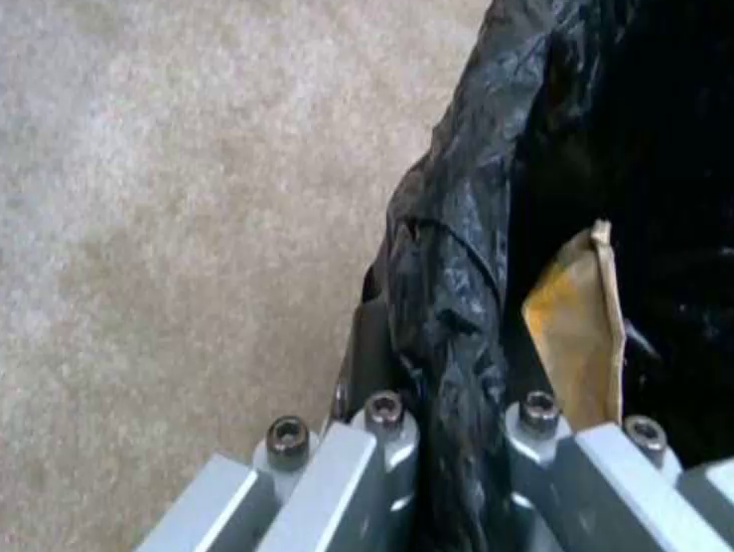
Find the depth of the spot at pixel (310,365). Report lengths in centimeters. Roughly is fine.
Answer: ~39 centimeters
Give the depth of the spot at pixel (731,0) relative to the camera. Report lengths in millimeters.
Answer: ~163 millimeters
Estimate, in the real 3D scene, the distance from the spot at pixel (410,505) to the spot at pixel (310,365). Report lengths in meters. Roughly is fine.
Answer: ~0.30 meters
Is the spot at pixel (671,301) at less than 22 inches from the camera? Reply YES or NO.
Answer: YES
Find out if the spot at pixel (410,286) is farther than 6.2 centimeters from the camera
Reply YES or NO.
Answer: YES
